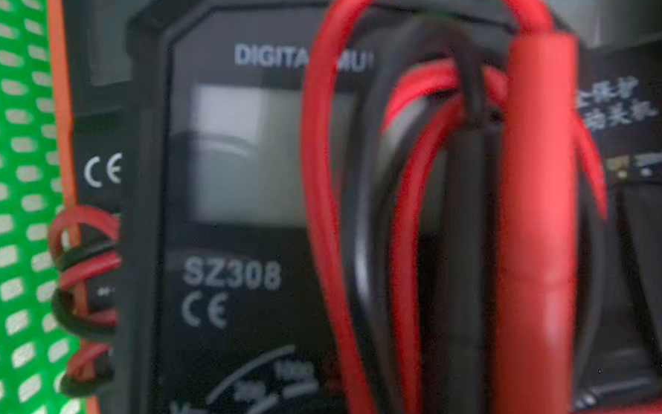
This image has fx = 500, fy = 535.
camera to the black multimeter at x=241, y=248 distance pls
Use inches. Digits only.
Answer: 2.9
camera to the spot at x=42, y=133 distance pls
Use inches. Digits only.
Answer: 5.2
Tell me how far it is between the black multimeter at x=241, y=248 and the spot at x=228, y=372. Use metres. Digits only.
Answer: 0.016
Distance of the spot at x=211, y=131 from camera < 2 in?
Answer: no
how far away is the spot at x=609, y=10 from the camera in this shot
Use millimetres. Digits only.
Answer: 104
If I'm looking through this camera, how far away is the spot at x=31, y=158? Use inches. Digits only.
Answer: 5.0
